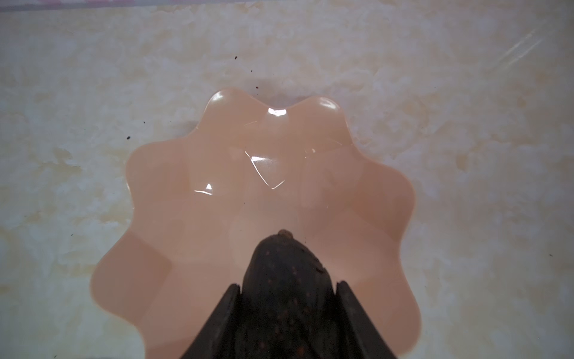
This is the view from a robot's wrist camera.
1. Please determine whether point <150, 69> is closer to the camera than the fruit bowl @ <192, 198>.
No.
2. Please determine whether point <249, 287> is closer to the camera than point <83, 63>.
Yes.
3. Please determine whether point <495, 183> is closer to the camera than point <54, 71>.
Yes.
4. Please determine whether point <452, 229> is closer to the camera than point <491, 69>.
Yes.
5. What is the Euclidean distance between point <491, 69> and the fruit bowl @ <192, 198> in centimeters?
Approx. 39.9 cm.
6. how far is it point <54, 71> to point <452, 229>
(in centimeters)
Approx. 54.1 cm.
